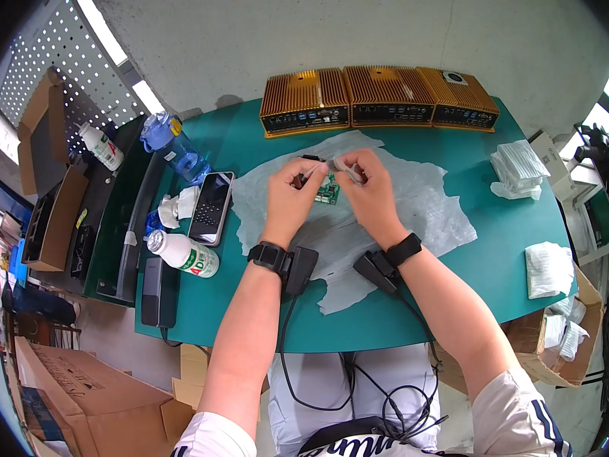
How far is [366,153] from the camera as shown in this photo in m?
0.320

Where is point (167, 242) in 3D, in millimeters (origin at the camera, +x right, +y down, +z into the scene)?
(-182, 17, 274)

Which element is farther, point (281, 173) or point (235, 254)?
point (235, 254)

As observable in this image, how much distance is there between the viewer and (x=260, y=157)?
18.40 inches

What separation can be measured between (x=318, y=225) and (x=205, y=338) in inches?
11.22

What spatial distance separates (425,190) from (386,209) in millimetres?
126

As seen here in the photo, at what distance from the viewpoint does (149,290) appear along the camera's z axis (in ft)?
1.140

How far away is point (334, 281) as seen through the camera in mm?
342

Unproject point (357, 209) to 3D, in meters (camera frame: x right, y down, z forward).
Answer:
(0.073, -0.026, 0.316)

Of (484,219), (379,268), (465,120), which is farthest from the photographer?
(465,120)

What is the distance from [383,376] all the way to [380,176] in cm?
43.6

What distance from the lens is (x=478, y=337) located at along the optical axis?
0.218 metres

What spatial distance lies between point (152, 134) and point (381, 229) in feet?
1.347

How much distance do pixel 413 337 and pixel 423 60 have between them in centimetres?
61.6

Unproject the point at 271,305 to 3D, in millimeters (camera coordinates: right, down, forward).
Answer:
(-47, 107, 311)

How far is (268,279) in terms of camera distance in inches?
12.51

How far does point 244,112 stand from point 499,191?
61.8 cm

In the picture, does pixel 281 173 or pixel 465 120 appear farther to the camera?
pixel 465 120

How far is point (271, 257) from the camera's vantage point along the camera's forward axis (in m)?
0.322

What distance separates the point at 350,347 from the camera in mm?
306

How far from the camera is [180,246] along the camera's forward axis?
0.294m

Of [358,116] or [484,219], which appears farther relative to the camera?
[358,116]

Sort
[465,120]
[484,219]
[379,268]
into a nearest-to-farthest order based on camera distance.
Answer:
[379,268] < [484,219] < [465,120]
